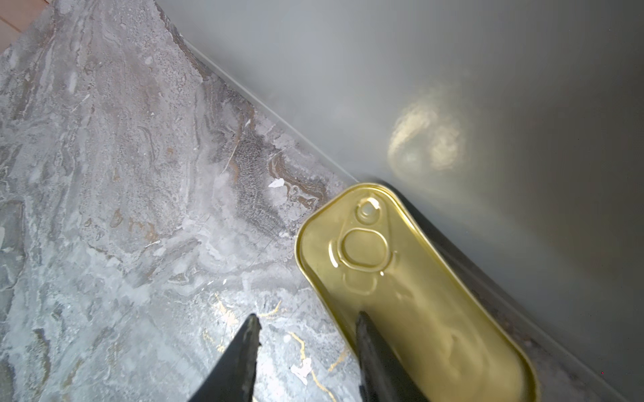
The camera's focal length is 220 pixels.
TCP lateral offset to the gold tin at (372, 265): Right: 3 centimeters
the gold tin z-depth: 10 centimeters
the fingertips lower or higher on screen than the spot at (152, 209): Lower
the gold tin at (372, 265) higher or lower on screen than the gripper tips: Higher
